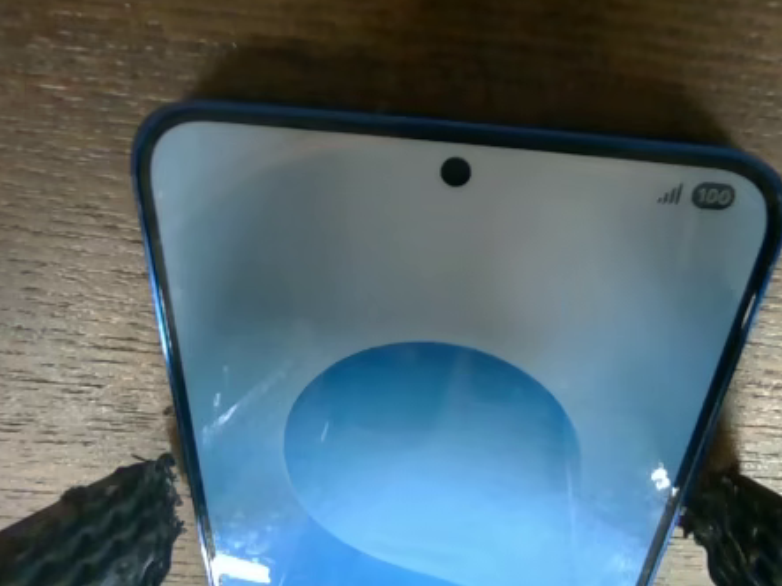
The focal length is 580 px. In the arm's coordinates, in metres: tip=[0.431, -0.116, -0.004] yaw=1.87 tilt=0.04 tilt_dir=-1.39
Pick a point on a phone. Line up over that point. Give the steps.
Phone: at (458, 293)
Going straight down, the gripper lands at: (443, 500)
Gap right in the picture ≈ 0.002 m
Gap up in the picture ≈ 0.041 m
Picture right, in the arm's axes = (cos(yaw), sin(yaw)) = (cos(1.87), sin(1.87)) = (-0.295, 0.956)
Picture up, in the arm's axes = (-sin(yaw), cos(yaw)) = (-0.956, -0.295)
Move = gap right · picture right + gap up · picture up = 0.002 · (-0.295, 0.956) + 0.041 · (-0.956, -0.295) = (-0.040, -0.010) m
Goal = tip + move = (0.431, -0.116) + (-0.040, -0.010) = (0.391, -0.126) m
Distance to move = √((-0.040)² + (-0.010)²) = 0.041 m
Lined up before the move (within 0.02 m)? 0.041 ≥ 0.02, so no
